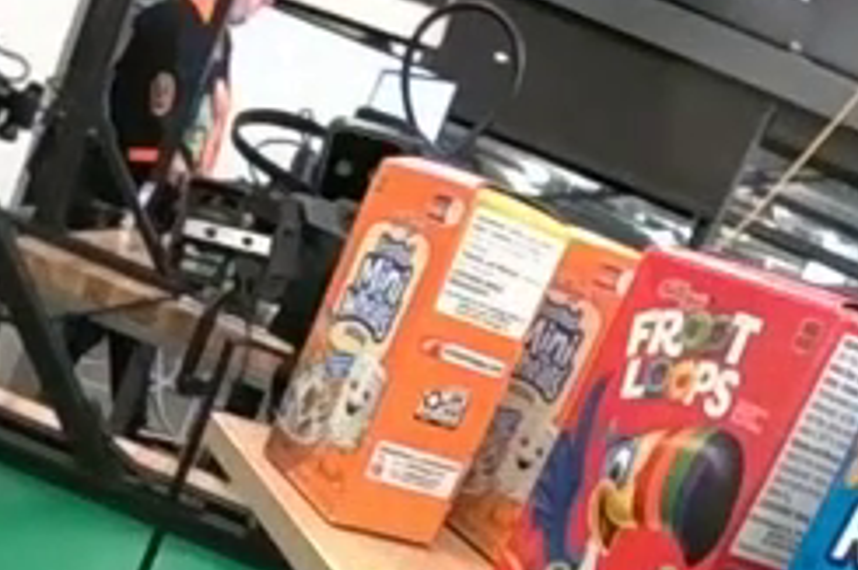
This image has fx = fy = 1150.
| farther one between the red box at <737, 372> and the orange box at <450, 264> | the orange box |
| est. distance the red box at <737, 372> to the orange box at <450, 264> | 11.9 cm |
